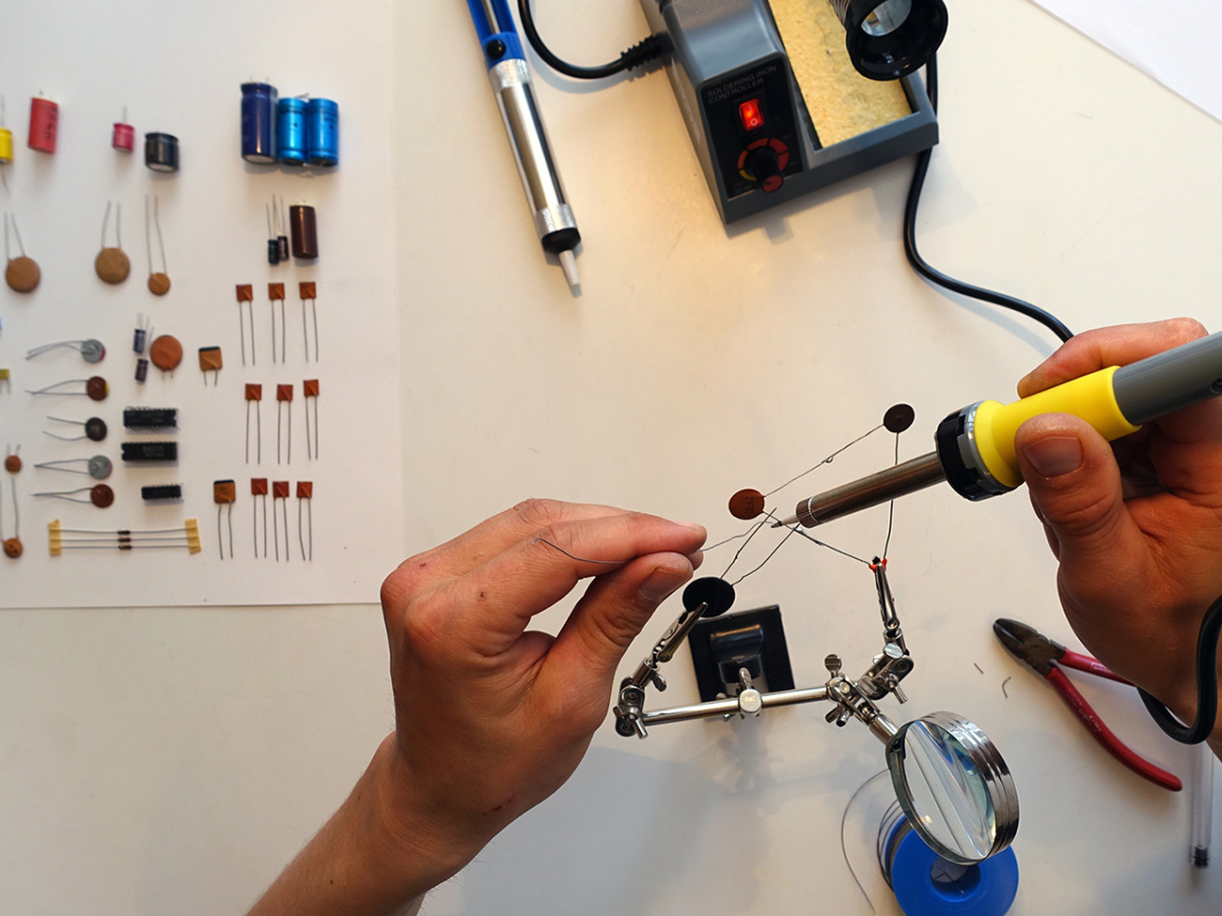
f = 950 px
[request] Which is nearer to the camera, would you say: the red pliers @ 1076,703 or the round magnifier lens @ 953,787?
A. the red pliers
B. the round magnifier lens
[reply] B
